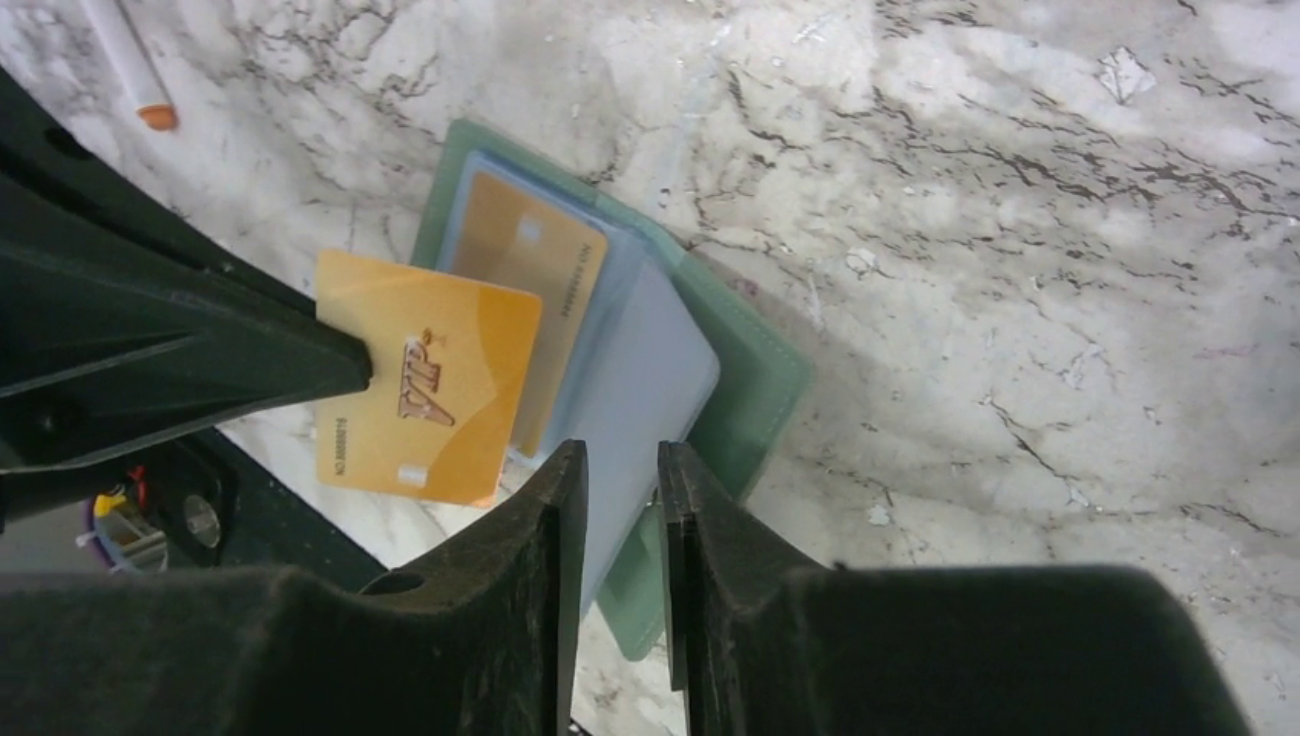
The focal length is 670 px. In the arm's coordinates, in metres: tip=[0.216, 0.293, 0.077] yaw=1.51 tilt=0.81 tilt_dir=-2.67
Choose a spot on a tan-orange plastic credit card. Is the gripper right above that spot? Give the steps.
Tan-orange plastic credit card: pixel (413, 436)
Going straight down, the gripper lands at: (728, 393)
Error right in the picture ~ -0.074 m
Error up in the picture ~ -0.008 m
Picture right, in the arm's axes = (cos(yaw), sin(yaw)) = (cos(1.51), sin(1.51)) = (0.061, 0.998)
Picture up, in the arm's axes = (-sin(yaw), cos(yaw)) = (-0.998, 0.061)
Move = error right * picture right + error up * picture up = -0.074 * (0.061, 0.998) + (-0.008) * (-0.998, 0.061) = (0.003, -0.074) m
New position = tip + move = (0.216, 0.293) + (0.003, -0.074) = (0.219, 0.219) m
Distance to move = sqrt(0.003**2 + (-0.074)**2) = 0.074 m
Lined up (within 0.02 m)? 0.074 >= 0.02, so no
